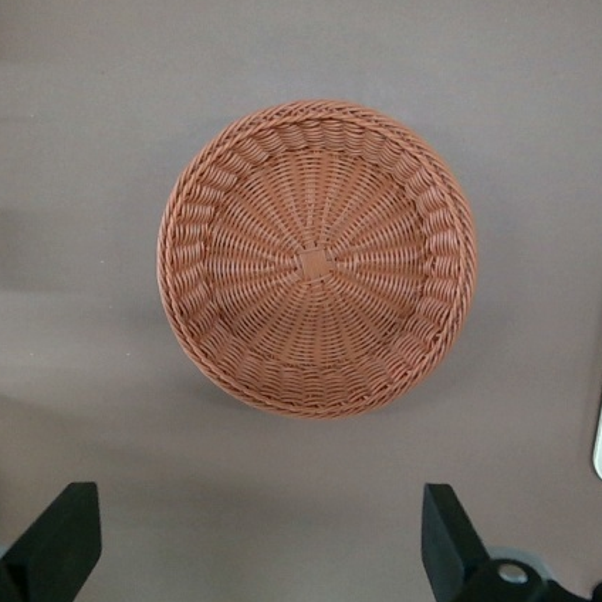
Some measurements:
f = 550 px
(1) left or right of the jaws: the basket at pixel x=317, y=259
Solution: right
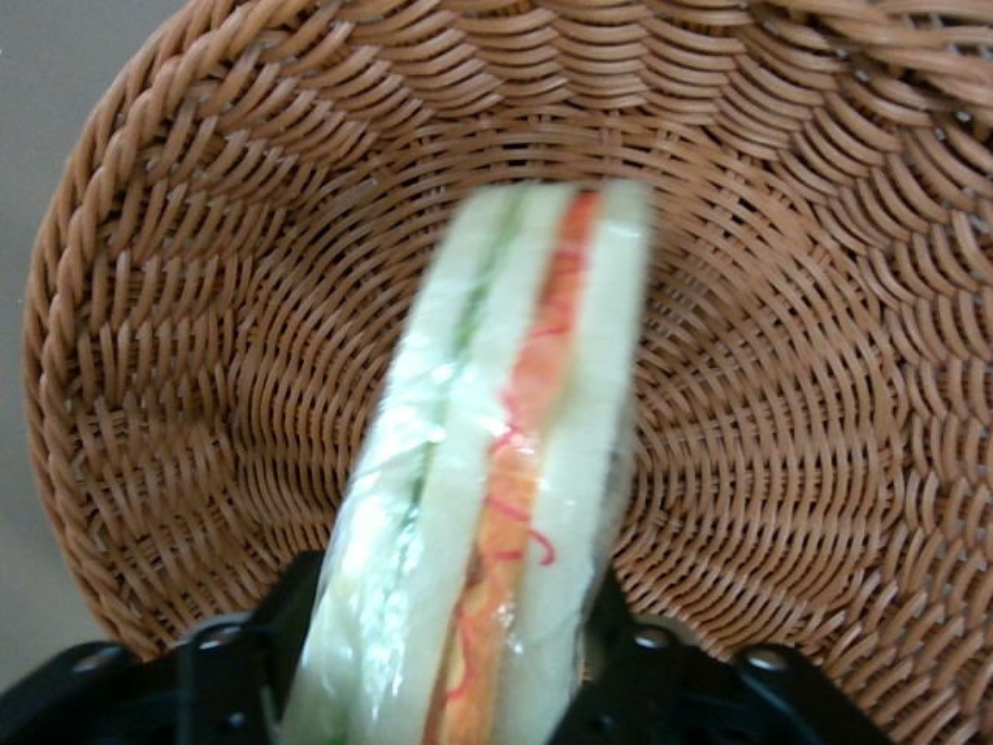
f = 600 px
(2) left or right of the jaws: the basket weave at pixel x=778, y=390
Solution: right
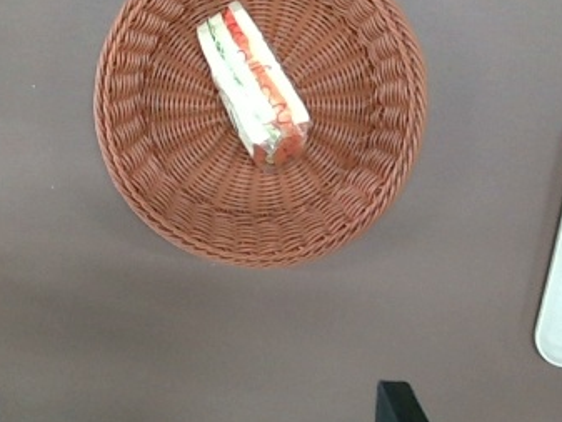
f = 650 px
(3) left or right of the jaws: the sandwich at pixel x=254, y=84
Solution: right
